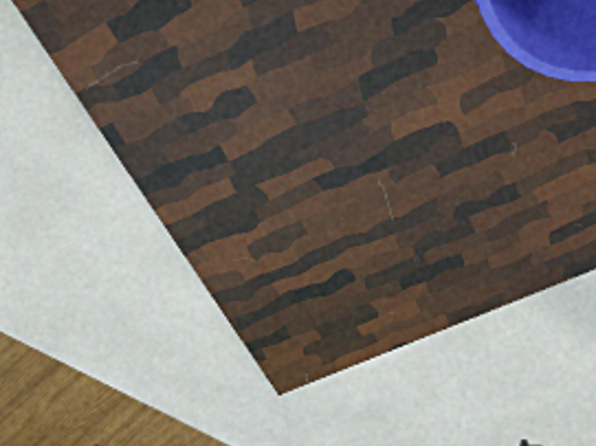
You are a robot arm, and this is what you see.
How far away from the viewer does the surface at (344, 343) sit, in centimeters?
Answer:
Approx. 43.4 cm
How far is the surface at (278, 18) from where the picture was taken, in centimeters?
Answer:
Approx. 32.1 cm
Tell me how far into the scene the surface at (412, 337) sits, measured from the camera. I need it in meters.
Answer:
Approx. 0.440 m
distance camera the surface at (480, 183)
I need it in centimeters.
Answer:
Approx. 38.6 cm
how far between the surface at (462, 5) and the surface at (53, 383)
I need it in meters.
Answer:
Approx. 1.411 m
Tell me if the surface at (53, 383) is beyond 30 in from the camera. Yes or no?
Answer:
Yes
